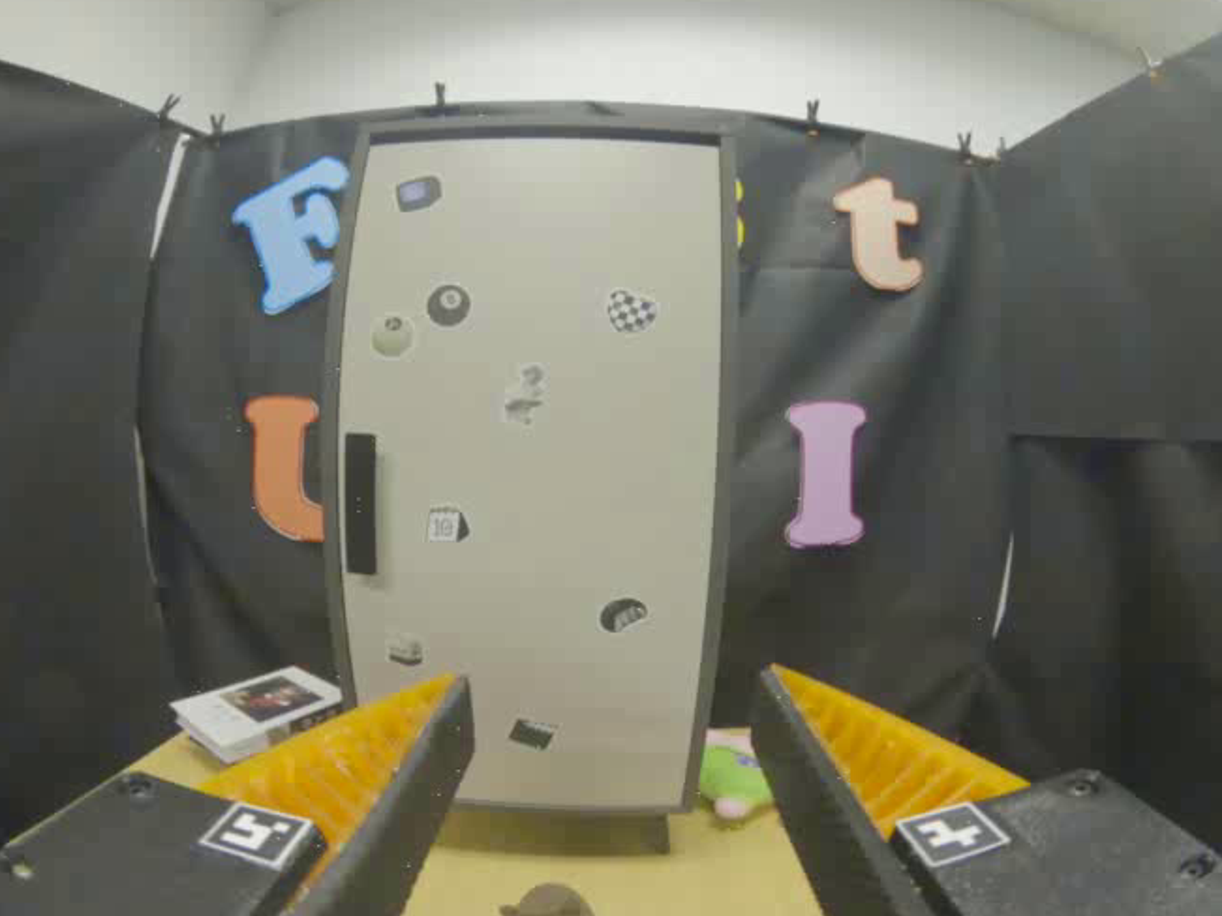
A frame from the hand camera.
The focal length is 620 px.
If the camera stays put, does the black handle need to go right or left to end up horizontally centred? right
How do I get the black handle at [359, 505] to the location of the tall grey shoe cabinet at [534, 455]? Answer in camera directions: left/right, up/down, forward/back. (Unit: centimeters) 17.4 to the right, 5.7 up, 1.0 forward
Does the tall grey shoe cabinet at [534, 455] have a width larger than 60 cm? Nope
